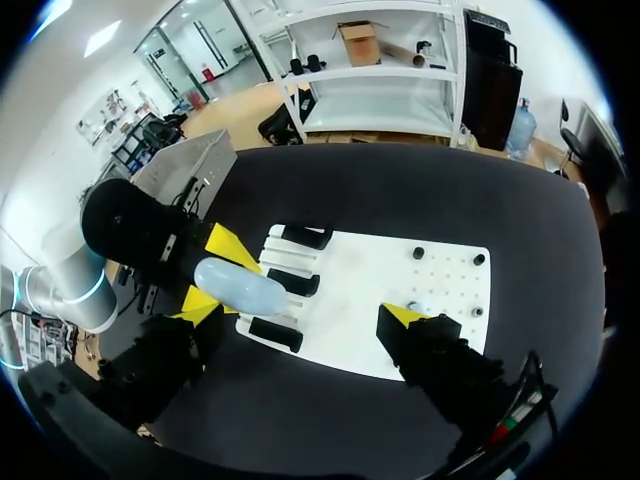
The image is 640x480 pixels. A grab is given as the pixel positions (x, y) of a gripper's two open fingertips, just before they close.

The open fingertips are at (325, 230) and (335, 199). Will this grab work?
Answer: No

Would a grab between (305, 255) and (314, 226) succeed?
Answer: Yes

